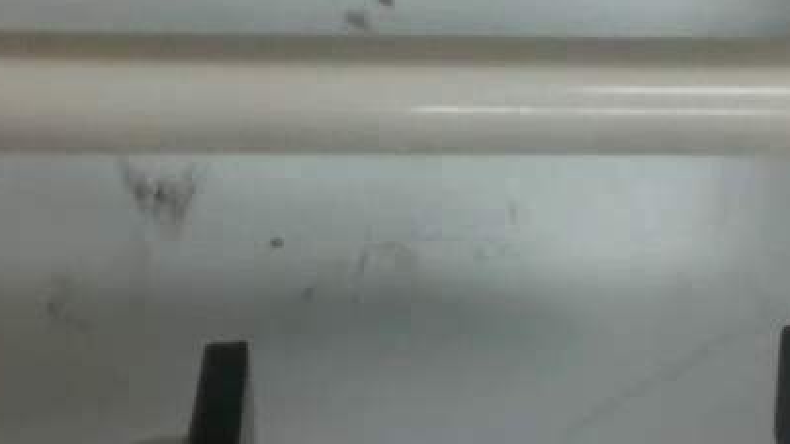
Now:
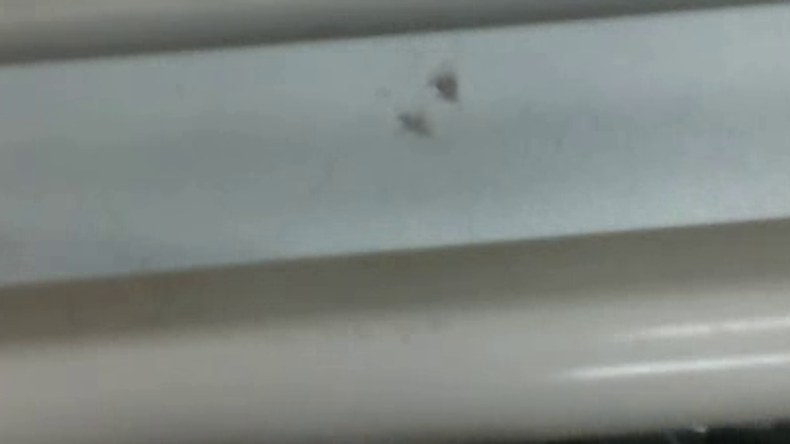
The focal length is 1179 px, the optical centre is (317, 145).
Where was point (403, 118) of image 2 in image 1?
[348, 14]
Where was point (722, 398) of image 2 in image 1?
[512, 132]
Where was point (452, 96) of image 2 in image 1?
[389, 2]
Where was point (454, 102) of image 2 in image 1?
[390, 7]
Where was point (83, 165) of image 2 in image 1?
[92, 28]
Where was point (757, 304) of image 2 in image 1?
[540, 77]
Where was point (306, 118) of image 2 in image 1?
[271, 9]
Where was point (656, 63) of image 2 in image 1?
out of view
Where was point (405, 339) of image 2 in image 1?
[318, 79]
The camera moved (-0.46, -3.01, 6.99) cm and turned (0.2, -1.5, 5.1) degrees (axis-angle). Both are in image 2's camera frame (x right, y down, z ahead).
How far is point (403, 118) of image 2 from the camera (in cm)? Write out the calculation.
Match in image 1: (348, 14)
Lens distortion: small
Corrected for the turn = (348, 14) rotated by (-0.2, 1.5, -5.1) degrees = (367, 14)
Shift in y = 14 − 118 = -104 px
Pixels from centre = 14 − 145 = -131 px
Depth = (focal length × move down − pixels from centre × move ahead) ÷ shift = (1179 × (-3.01) − (-131) × 6.99) ÷ (-104) = (-3548.79 − (-915.69)) ÷ (-104) = -2633.1 ÷ (-104) = 25.3 cm
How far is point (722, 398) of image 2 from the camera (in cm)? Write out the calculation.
Match in image 1: (512, 132)
Lens distortion: small
Corrected for the turn = (512, 132) rotated by (-0.2, 1.5, -5.1) degrees = (542, 117)
Shift in y = 117 − 398 = -281 px
Pixels from centre = 117 − 145 = -28 px
Depth = (focal length × move down − pixels from centre × move ahead) ÷ shift = (1179 × (-3.01) − (-28) × 6.99) ÷ (-281) = (-3548.79 − (-195.72)) ÷ (-281) = -3353.07 ÷ (-281) = 11.9 cm
